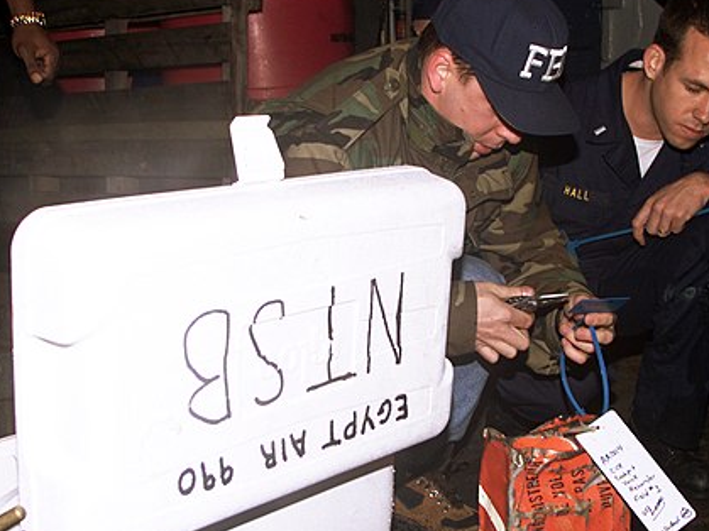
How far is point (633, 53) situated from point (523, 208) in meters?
0.69

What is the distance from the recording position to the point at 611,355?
3.40 meters

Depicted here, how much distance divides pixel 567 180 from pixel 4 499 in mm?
1682

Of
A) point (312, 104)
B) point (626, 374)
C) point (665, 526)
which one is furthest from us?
point (626, 374)

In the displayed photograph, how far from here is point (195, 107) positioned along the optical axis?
3707 millimetres

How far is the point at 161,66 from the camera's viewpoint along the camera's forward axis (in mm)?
3815

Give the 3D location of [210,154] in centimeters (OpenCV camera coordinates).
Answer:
(-50, -39, 367)

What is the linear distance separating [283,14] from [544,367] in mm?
1931

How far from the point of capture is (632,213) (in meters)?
2.62

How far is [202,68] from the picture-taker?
3.90 m

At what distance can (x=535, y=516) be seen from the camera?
5.92 ft

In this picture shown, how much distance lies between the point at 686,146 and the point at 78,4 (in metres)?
2.52

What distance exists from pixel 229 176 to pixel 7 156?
4.80ft

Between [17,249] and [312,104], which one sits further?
[312,104]

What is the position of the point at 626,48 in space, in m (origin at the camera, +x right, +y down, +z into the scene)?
(0.98, -0.78, 3.70)

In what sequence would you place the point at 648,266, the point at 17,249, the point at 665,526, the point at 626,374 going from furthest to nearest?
the point at 626,374
the point at 648,266
the point at 665,526
the point at 17,249

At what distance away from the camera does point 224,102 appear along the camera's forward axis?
142 inches

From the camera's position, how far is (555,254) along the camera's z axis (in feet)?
7.50

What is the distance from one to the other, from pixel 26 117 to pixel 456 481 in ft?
9.06

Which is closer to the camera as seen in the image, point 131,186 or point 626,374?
point 626,374

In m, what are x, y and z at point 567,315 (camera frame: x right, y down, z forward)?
(0.43, 0.10, 2.08)

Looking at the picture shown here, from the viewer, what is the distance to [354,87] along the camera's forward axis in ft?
6.92

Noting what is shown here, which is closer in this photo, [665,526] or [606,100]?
[665,526]
